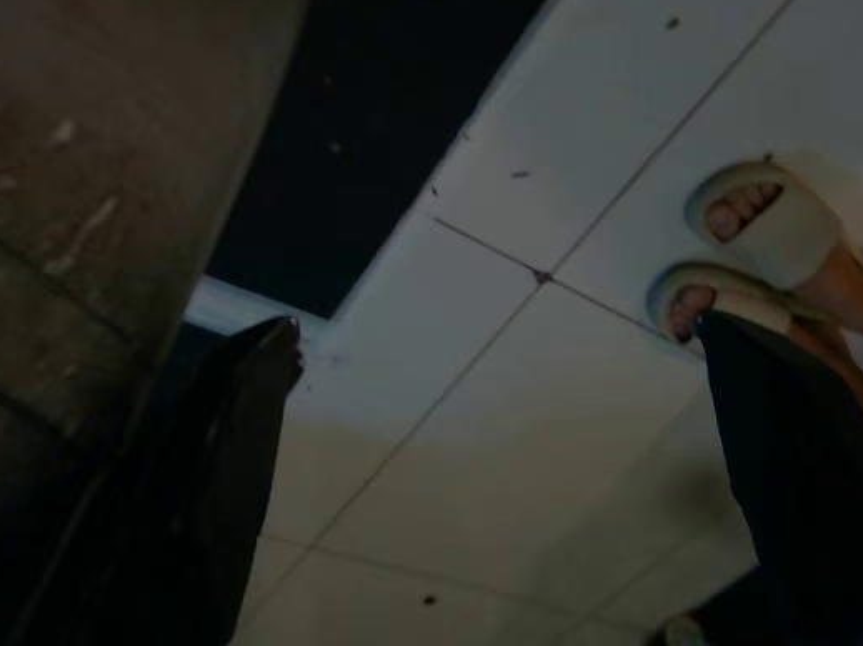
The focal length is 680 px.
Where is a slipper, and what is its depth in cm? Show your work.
Pixel: (785, 245)
Edge pixels: (714, 177), (819, 266)
Apparent span = √((819 − 714)² + (266 − 177)²) = 138 px
True span ≈ 13.8 cm
Distance from the camera = focal length × true span / apparent span = 680 × 13.8 / 138 = 68.0 cm
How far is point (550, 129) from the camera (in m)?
0.666
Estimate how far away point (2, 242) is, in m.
0.076
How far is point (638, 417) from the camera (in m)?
0.904
